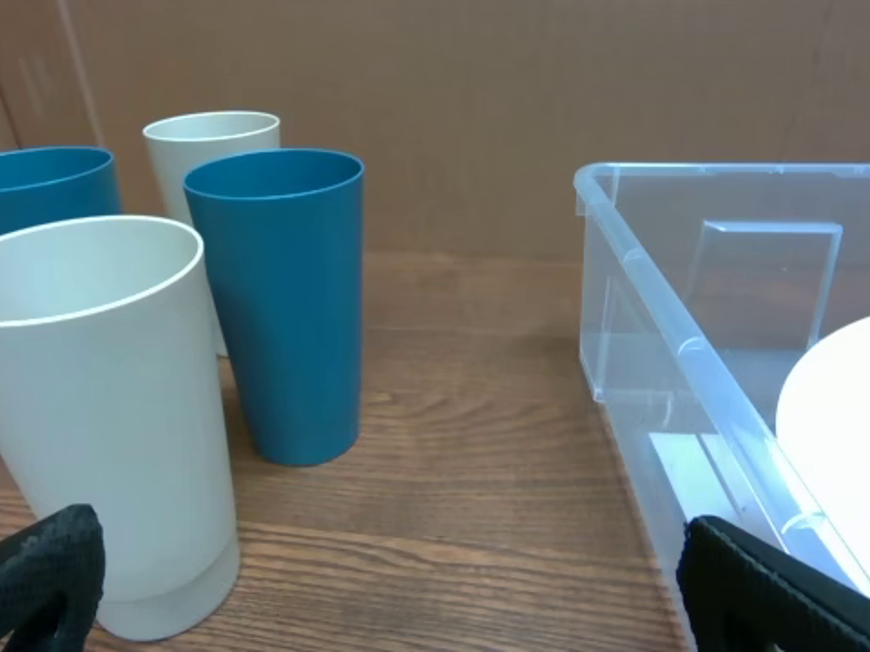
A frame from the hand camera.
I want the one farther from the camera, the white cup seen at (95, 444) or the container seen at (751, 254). The container is the farther one.
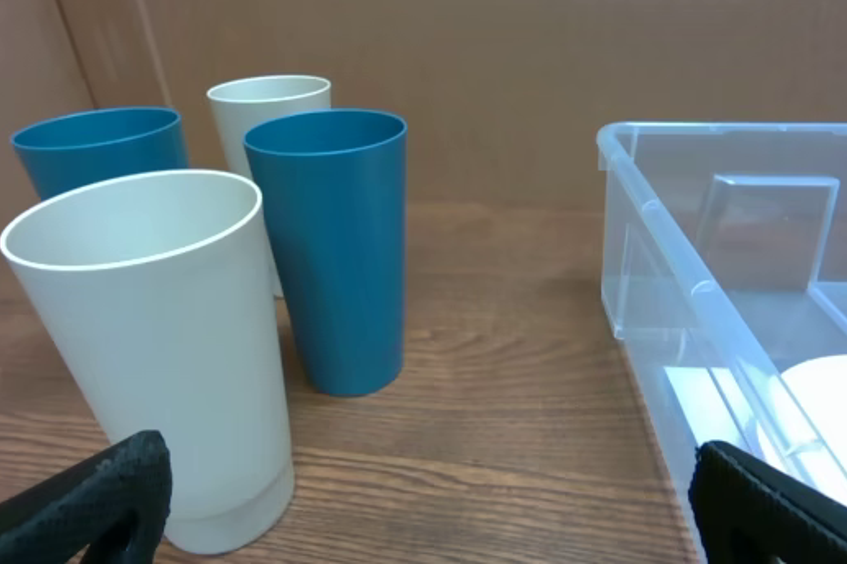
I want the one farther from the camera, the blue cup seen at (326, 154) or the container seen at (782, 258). The container is the farther one.
